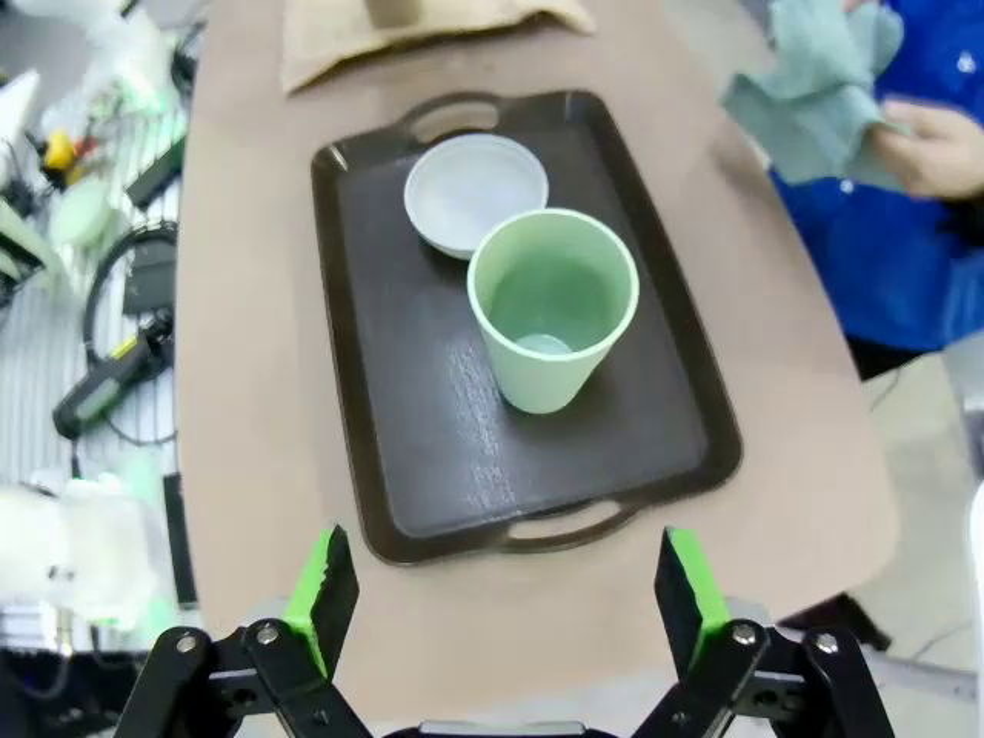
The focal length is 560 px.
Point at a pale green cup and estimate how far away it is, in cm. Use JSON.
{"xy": [551, 275], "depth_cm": 34.6}
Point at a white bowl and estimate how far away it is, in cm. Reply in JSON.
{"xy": [477, 180], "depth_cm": 46.5}
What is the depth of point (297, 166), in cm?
51.2
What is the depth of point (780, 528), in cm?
39.5
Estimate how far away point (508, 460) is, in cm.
41.5
